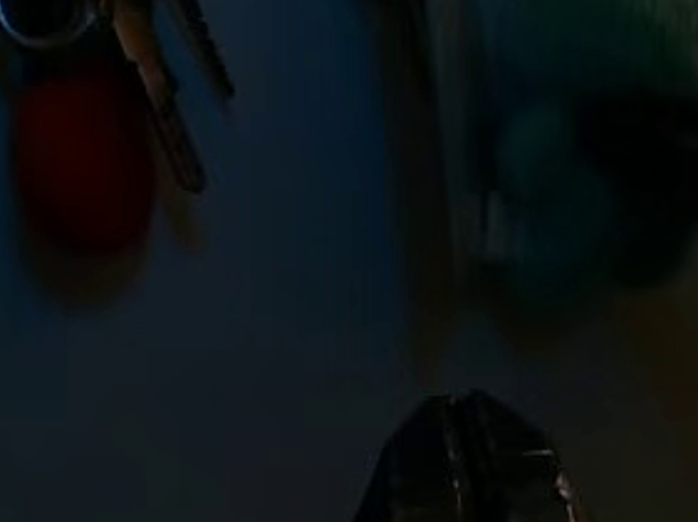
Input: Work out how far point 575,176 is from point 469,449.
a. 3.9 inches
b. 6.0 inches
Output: b
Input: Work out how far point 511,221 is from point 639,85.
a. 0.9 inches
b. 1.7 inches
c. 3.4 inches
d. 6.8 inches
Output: b
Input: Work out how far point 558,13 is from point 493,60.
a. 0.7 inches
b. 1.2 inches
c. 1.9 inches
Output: a
